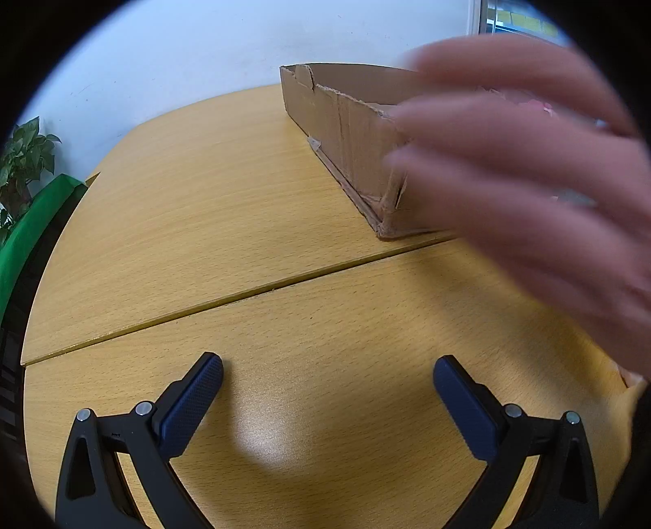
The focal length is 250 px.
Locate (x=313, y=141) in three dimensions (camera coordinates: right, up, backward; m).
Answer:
(-0.014, 0.150, -0.238)

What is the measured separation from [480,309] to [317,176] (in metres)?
0.17

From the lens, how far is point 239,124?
31.5cm

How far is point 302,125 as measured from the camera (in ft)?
0.86

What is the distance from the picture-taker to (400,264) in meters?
0.15

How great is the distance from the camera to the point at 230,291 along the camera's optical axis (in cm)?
13.5

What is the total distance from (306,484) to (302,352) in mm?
64

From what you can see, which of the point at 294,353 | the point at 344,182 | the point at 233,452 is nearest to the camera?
the point at 233,452

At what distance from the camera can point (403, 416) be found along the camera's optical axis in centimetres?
9.8

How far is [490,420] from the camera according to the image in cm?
5.7

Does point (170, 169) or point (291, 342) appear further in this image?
point (170, 169)

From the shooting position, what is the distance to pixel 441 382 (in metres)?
0.10

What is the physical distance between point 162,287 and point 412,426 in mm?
163

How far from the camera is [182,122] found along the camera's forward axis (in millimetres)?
389

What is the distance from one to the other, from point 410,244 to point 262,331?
10.9 centimetres

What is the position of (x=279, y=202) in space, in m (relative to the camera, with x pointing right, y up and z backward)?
(-0.036, 0.061, -0.181)

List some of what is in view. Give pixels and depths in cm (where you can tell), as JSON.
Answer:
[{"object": "cardboard box", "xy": [346, 134], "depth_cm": 15.7}, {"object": "leafy plant", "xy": [25, 155]}, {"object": "wooden table", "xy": [204, 212], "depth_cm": 17.7}]

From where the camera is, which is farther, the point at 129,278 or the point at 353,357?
the point at 129,278
